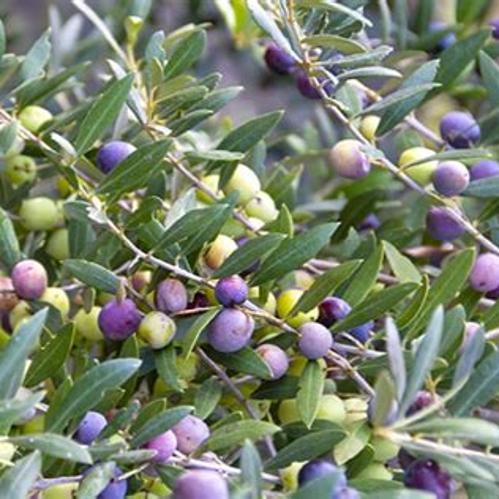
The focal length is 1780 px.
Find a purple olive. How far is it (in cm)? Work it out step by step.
Location: (321, 472)
Endpoints: (299, 469), (345, 477)
Span in the image = sqrt((345 - 299)^2 + (477 - 469)^2) = 47 px
Physical span: about 1.6 cm
Distance from the camera = focal length * physical span / span in the image = 1780 * 1.6 / 47 = 60.6 cm
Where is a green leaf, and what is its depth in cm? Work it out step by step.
Location: (423, 359)
Endpoints: (401, 414), (442, 308)
Span in the image = sqrt((442 - 401)^2 + (414 - 308)^2) = 114 px
Physical span: about 3.6 cm
Distance from the camera = focal length * physical span / span in the image = 1780 * 3.6 / 114 = 56.2 cm
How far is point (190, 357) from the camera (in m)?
0.68
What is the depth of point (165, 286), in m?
0.66
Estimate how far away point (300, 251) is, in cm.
66.4
